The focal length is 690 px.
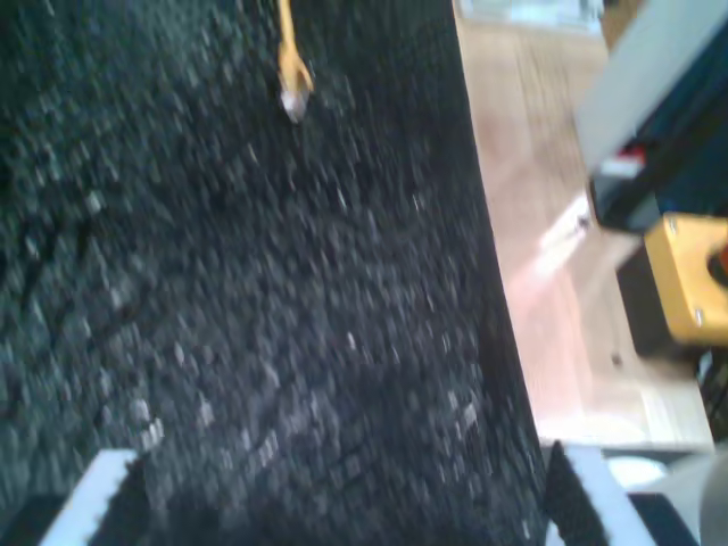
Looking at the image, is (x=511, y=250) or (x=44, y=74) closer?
(x=44, y=74)

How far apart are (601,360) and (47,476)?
32.0 cm

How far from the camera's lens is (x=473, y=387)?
30.3cm

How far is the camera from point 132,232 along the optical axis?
308mm

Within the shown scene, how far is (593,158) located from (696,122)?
0.07m

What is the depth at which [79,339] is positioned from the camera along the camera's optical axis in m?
0.28

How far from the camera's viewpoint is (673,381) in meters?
0.44

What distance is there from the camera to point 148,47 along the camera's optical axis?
36.9 centimetres

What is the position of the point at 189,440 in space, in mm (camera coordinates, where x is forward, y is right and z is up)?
(264, -67, -61)

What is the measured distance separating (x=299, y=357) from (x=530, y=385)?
18.1 cm

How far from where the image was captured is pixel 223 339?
288 mm

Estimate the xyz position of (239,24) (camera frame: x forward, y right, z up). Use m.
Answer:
(0.393, -0.071, 0.143)

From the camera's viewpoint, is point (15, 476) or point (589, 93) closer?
point (15, 476)

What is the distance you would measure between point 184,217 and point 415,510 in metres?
0.16

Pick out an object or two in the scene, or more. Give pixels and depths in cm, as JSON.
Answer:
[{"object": "yellow box", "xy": [688, 279], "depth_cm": 41.2}, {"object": "light wooden table", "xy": [557, 228], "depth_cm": 47.9}]

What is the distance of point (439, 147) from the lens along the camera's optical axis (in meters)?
0.39

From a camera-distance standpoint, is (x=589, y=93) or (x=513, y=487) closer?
(x=513, y=487)

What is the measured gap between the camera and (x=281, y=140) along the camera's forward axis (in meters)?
0.36
